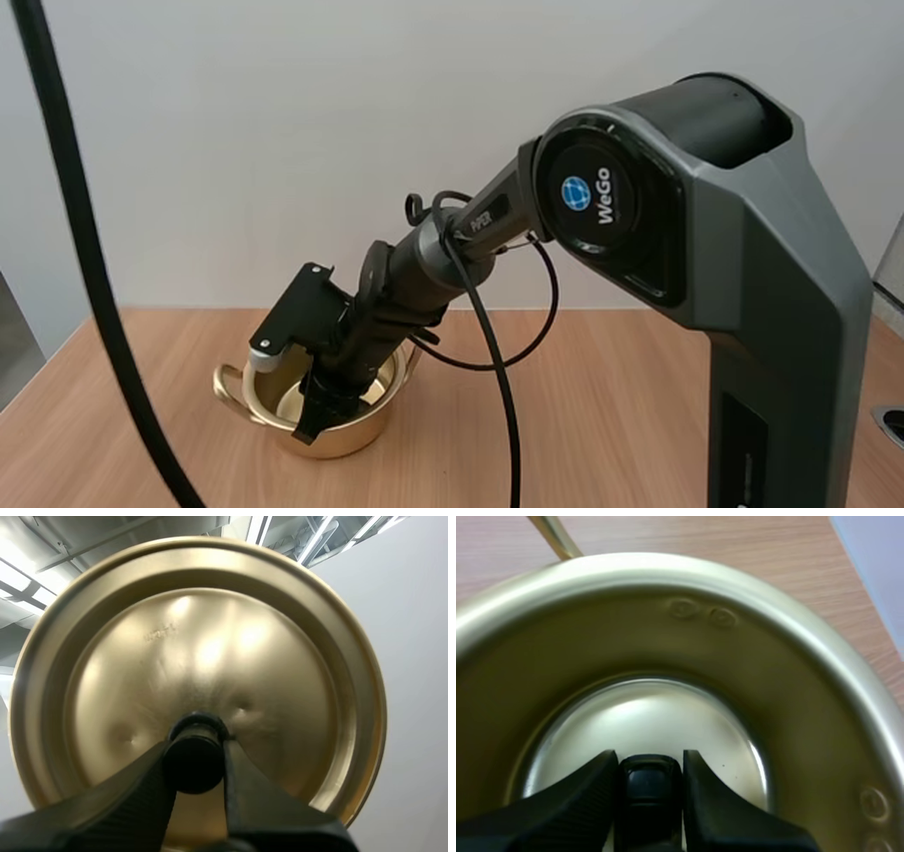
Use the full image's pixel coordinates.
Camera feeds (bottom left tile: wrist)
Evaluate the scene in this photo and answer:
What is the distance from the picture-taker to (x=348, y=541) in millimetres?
3272

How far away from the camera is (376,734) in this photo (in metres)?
0.146

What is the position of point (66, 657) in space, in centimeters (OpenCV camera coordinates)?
(-8.8, -1.4, 14.5)

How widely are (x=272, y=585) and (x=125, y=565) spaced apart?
78 millimetres

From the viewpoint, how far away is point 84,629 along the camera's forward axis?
0.475 ft

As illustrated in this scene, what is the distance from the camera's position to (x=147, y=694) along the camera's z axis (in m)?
0.151

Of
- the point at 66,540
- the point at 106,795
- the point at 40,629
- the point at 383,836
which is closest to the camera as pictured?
the point at 106,795

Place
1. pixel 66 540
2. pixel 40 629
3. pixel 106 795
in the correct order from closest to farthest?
pixel 106 795, pixel 40 629, pixel 66 540

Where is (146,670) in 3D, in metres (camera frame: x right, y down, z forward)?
(-0.046, -0.007, 0.150)

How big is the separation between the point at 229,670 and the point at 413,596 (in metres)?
0.476

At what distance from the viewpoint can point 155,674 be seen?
0.493ft

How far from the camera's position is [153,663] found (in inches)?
5.90

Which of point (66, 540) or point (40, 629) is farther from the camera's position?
point (66, 540)

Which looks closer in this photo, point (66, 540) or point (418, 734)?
point (418, 734)

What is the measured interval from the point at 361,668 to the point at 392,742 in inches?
15.60

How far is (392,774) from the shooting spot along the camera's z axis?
46.2 centimetres

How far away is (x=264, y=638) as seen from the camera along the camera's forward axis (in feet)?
0.497

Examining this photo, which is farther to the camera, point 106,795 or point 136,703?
point 136,703

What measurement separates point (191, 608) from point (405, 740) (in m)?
0.472

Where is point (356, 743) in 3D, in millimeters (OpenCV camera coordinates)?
(70, 33, 148)

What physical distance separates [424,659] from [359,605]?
14.9cm

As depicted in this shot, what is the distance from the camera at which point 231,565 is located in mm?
143

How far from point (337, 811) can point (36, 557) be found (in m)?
2.622
